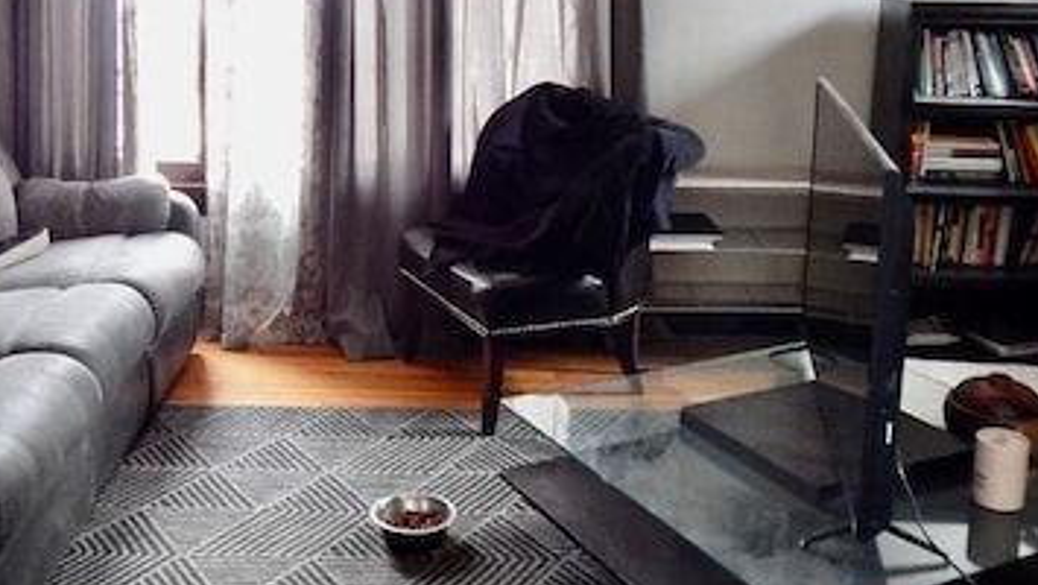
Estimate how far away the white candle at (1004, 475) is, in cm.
227.5
